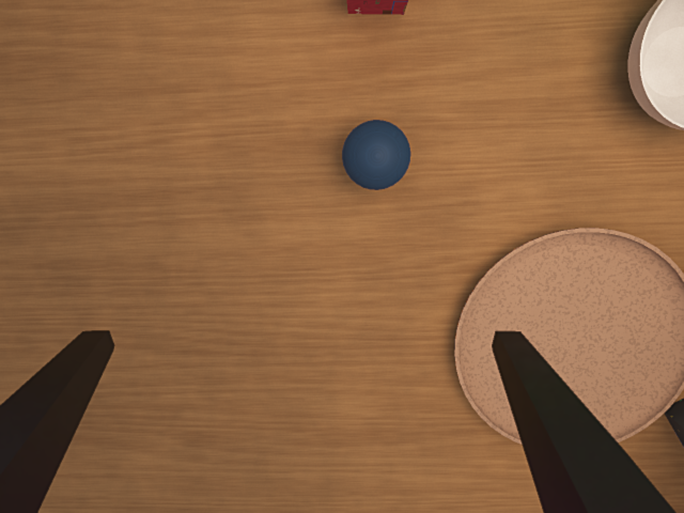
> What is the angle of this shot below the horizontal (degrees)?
77°
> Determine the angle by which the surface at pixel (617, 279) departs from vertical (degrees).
90°
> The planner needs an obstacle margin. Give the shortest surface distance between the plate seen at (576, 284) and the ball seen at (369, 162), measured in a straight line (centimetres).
8.7 cm
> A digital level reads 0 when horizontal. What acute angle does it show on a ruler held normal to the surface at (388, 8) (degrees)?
0°
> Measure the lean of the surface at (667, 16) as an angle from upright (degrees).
50°
